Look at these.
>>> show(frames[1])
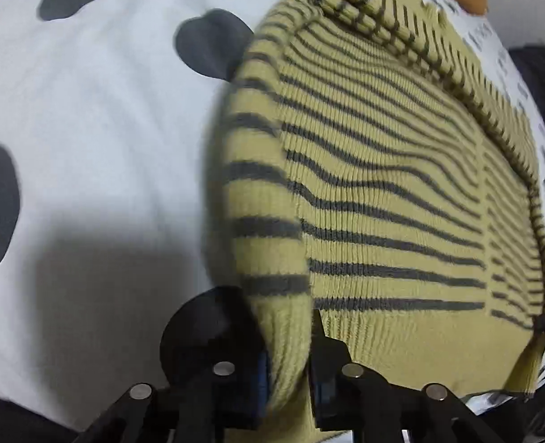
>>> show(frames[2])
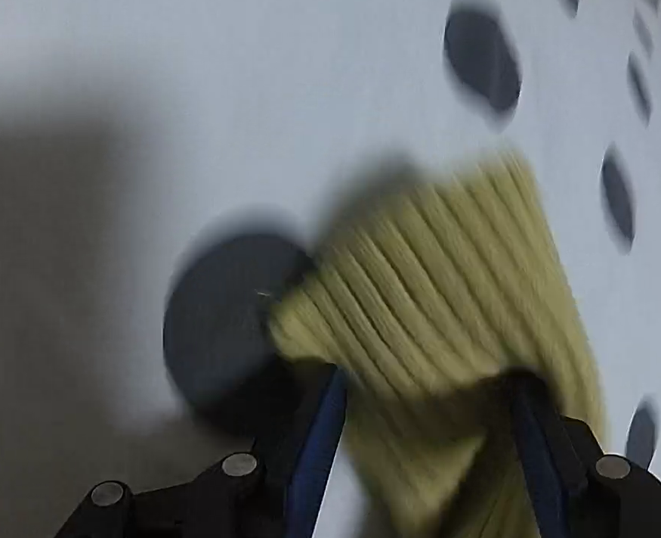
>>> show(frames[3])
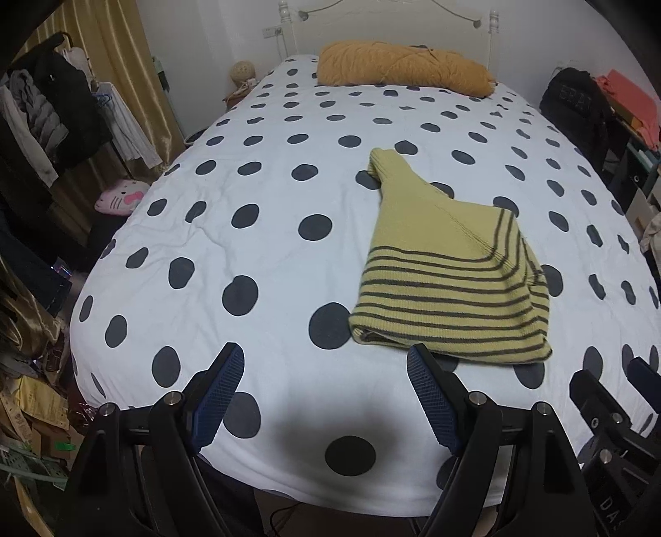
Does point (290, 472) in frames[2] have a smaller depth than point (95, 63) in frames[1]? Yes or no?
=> Yes
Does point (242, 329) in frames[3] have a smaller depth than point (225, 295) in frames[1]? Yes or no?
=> No
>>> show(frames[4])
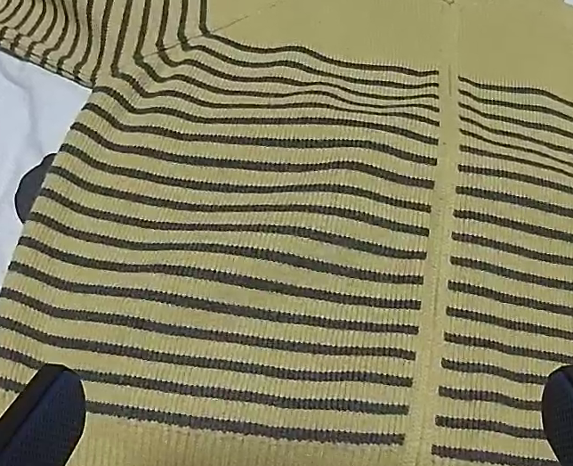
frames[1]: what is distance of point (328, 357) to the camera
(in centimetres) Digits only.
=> 8.3
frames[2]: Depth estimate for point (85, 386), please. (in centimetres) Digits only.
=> 8.9
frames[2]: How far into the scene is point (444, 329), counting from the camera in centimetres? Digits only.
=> 11.2
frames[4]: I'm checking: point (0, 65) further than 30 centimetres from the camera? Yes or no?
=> Yes
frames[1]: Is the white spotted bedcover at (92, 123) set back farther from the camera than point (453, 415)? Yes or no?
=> Yes
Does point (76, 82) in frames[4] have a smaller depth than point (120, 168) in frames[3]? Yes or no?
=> Yes
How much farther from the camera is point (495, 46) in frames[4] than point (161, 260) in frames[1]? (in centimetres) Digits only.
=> 30.2
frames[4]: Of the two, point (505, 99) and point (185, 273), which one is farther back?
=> point (505, 99)
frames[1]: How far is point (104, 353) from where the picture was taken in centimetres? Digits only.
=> 10.3
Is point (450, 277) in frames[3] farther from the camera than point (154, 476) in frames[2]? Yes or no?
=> Yes
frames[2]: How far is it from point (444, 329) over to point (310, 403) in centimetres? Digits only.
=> 3.8
